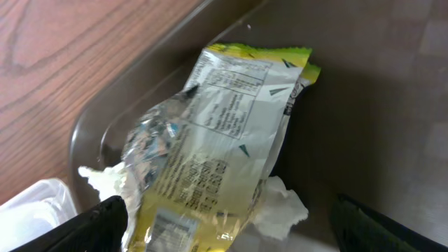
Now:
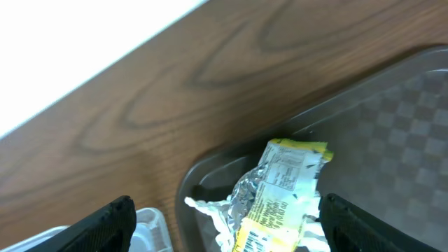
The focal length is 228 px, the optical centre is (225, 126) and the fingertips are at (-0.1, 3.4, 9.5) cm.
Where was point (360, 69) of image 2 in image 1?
out of view
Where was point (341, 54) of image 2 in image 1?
out of view
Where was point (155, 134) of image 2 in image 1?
[47, 76]
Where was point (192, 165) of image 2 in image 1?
[83, 111]
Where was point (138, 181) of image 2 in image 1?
[39, 144]
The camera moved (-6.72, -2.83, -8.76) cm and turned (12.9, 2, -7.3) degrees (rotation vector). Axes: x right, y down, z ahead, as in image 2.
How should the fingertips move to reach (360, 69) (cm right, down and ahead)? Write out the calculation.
Match in image 1: out of view, so can't triangulate
Depth ≈ 21.4 cm
Right of the camera = (x − centre x) × depth / focal length = (360 − 225) × 21.4 / 228 = 12.7 cm
Down from the camera = (y − centre y) × depth / focal length = (69 − 126) × 21.4 / 228 = -5.3 cm
Offset = (right, down, depth) − fingertips = (12.7, -5.3, 21.4) − (-0.1, 3.4, 9.5) = (12.8, -8.7, 11.9) cm
Would the fingertips close on that exact spot? no
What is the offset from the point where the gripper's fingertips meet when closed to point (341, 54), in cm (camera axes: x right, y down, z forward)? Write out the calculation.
Match in image 1: out of view, so can't triangulate
Depth ≈ 22.3 cm
Right of the camera ≈ 11.5 cm
Down from the camera ≈ -7.1 cm
Offset = (right, down, depth) − fingertips = (11.5, -7.1, 22.3) − (-0.1, 3.4, 9.5) = (11.6, -10.5, 12.8) cm
Would the fingertips close on that exact spot? no
